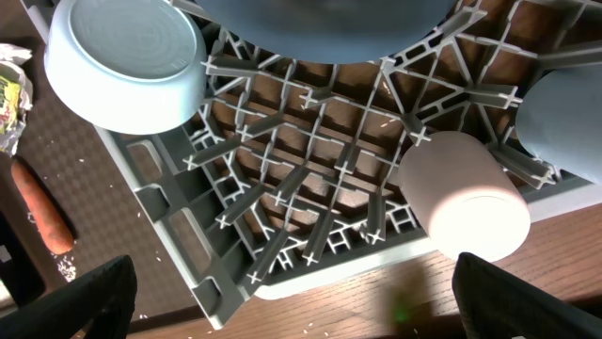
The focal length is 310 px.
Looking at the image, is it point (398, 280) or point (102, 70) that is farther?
point (398, 280)

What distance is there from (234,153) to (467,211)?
8.58 inches

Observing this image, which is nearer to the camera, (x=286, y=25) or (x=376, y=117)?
(x=286, y=25)

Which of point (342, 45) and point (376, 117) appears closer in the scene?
point (342, 45)

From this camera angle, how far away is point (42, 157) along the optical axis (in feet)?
1.304

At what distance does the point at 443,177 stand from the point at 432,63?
0.351ft

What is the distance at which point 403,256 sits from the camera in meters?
0.280

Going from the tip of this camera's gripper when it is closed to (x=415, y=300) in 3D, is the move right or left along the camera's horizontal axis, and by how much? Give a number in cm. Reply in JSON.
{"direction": "right", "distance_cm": 3.0}

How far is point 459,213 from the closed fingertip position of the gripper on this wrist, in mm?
128

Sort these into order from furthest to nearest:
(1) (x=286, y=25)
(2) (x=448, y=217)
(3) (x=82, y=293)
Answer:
(2) (x=448, y=217) > (1) (x=286, y=25) > (3) (x=82, y=293)

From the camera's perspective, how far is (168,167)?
0.283 metres

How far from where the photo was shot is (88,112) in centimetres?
21.7

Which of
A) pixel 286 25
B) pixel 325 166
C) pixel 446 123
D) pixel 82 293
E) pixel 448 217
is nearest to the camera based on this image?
pixel 82 293

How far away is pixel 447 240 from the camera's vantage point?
0.188 meters

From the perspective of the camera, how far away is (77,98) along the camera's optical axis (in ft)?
0.693

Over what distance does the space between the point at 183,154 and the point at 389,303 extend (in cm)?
26.8

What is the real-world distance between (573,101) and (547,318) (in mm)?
180

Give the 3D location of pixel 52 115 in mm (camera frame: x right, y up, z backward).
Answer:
(-305, 65, -375)

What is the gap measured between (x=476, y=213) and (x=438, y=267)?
0.493 ft

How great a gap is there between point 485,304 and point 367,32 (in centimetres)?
13.7

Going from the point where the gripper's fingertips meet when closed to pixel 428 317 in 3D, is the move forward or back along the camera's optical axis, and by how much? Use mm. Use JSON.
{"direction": "back", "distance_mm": 24}

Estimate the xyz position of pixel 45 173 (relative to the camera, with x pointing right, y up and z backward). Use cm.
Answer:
(-33.7, -0.8, -40.4)

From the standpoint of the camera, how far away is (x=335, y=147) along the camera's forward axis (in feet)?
0.972

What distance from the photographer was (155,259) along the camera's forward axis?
0.394m

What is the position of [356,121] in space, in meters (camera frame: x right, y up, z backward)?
(0.054, 0.043, -0.286)

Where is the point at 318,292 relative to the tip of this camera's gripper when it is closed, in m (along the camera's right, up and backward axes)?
(0.023, -0.108, -0.255)

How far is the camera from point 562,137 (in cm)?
18.5
